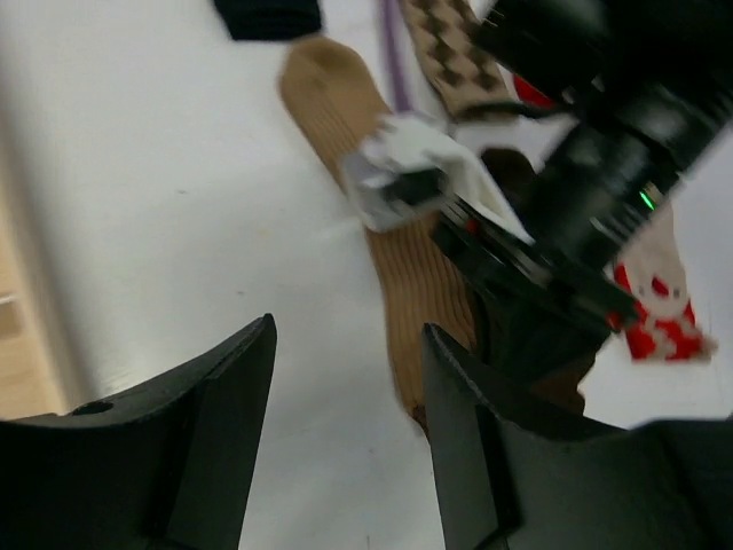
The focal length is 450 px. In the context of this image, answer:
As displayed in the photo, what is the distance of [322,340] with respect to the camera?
28.6 centimetres

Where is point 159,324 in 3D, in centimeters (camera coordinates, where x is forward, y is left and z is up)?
(25.6, 11.8, -2.7)

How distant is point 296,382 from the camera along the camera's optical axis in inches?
10.76

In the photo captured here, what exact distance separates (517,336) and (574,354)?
3.9 centimetres

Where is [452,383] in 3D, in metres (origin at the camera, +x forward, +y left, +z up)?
(0.098, -0.019, -0.023)

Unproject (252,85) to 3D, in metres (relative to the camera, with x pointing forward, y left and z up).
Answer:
(0.324, 0.081, 0.140)

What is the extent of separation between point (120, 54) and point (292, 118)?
11.9 centimetres

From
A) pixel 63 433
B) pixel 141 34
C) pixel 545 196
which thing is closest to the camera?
pixel 63 433

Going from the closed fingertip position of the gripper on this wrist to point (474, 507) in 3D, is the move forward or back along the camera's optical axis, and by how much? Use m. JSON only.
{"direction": "back", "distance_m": 0.072}

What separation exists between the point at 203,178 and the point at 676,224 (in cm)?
43.7

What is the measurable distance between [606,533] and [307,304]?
0.26 m

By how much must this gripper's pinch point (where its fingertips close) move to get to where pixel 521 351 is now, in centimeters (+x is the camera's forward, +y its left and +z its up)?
(8.7, -8.9, -2.1)

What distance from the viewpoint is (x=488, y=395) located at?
86 millimetres

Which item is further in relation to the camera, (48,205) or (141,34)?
(141,34)

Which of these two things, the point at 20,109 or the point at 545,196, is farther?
the point at 20,109

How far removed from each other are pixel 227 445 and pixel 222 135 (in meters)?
0.25

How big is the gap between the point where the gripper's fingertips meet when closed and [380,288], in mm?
164

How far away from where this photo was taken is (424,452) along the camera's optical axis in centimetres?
28.8

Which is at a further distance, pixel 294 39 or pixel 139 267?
pixel 294 39

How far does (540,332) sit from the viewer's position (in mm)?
231

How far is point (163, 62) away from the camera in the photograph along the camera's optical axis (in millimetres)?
304

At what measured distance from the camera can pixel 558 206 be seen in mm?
205

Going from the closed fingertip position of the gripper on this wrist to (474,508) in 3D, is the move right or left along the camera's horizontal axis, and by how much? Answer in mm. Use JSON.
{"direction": "right", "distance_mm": 25}

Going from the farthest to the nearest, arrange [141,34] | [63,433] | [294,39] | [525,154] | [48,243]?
[525,154], [294,39], [141,34], [48,243], [63,433]

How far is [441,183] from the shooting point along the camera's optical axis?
0.586ft

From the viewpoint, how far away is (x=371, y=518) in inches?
10.43
